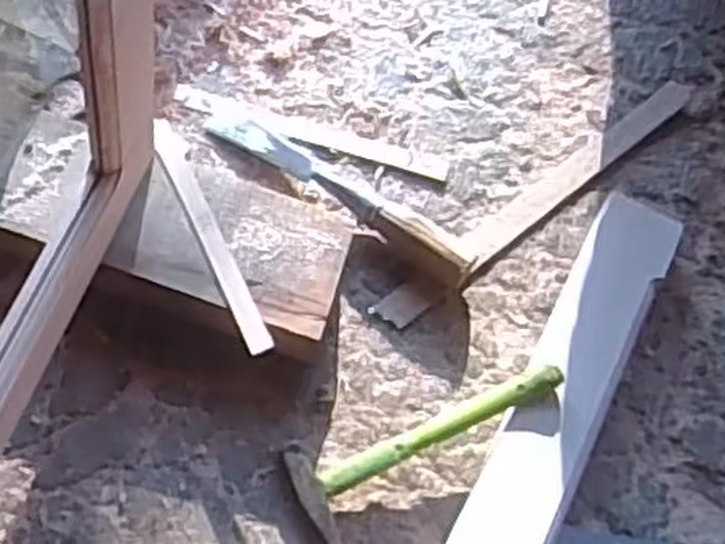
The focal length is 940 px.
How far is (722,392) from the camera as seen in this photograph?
0.868m

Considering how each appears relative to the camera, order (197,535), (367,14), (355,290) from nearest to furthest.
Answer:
(197,535) → (355,290) → (367,14)

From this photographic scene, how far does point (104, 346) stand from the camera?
2.583ft

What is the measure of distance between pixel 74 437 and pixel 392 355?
0.278m

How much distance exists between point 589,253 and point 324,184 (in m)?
0.249

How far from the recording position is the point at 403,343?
2.760 ft

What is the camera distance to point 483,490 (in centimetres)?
77.8

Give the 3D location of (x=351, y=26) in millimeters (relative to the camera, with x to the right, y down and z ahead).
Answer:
(-12, -256, 960)

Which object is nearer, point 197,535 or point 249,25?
point 197,535

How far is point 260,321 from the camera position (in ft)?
2.493

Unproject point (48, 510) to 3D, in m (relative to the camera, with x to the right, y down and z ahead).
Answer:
(-0.248, 0.188, 0.733)

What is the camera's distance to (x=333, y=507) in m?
0.776

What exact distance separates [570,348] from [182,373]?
331 mm

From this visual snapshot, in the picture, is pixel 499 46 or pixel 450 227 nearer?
pixel 450 227

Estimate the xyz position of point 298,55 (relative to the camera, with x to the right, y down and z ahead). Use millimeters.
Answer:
(-66, -221, 938)

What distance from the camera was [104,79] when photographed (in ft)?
2.007

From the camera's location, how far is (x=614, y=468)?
0.816m

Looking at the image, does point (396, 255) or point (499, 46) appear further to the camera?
point (499, 46)

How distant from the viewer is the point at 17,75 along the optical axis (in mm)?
811

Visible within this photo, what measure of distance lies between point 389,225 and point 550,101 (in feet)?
0.799

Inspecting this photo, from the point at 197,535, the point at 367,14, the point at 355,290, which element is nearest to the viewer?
the point at 197,535

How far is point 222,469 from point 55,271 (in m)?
0.218

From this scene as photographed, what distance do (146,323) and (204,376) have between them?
69 mm
